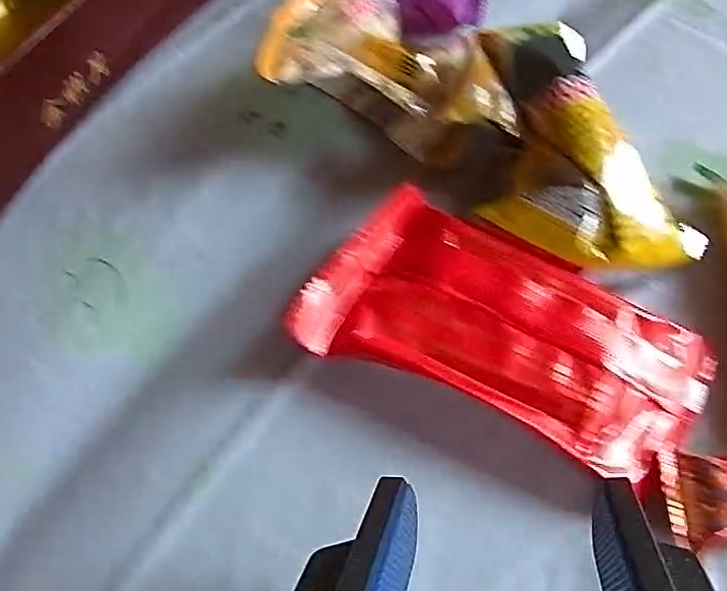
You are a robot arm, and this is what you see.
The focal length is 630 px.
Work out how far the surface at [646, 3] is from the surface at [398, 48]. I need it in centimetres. 16.1 centimetres
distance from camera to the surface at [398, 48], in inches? 8.5 inches
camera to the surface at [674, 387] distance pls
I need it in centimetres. 16.6 centimetres
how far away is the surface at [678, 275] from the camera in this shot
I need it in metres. 0.194 metres
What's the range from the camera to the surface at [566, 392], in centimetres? 16.2 centimetres
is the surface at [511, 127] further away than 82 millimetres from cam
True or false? true
